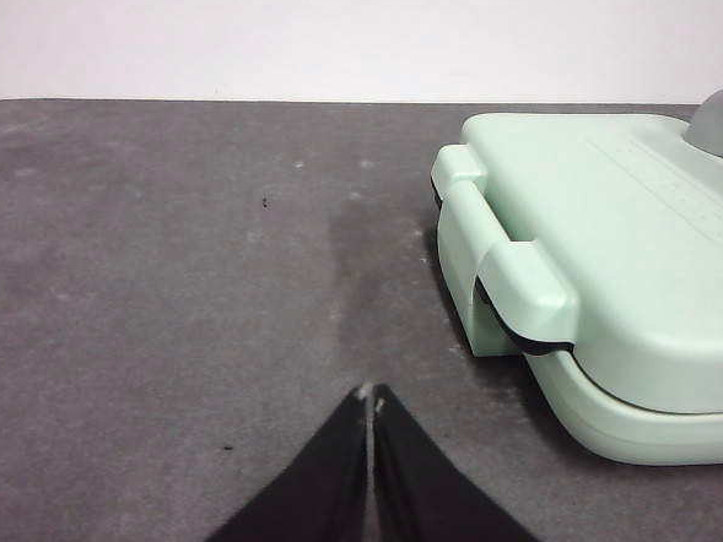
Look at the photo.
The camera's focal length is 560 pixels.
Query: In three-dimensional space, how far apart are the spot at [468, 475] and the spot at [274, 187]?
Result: 12.3 in
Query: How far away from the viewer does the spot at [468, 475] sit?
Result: 9.6 in
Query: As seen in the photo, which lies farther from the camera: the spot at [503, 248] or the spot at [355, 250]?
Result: the spot at [355, 250]
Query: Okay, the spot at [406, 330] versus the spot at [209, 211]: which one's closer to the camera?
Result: the spot at [406, 330]
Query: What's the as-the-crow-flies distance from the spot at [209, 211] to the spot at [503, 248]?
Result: 10.5 in
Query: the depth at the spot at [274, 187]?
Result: 19.0 in
